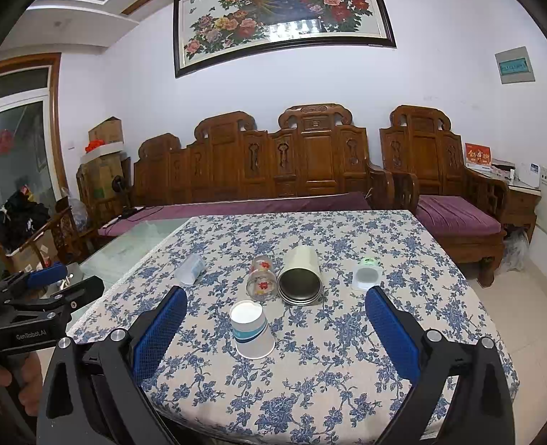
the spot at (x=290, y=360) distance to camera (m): 0.31
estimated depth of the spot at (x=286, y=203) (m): 1.41
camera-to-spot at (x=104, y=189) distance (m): 1.59
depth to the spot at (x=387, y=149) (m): 1.34
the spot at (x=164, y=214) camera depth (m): 1.54
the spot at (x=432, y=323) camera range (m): 0.31
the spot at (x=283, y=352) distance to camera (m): 0.33
